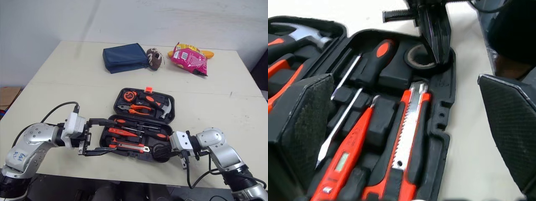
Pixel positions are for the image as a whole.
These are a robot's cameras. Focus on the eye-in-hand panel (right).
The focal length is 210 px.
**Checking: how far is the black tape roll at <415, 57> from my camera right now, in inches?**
9.8 in.

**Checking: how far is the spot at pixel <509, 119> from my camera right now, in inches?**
3.0 in.

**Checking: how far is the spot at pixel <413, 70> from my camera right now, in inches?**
9.2 in.

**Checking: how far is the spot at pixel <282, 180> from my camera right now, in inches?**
2.4 in.

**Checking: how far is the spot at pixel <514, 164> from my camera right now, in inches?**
2.9 in.

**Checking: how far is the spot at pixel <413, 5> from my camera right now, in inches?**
9.6 in.

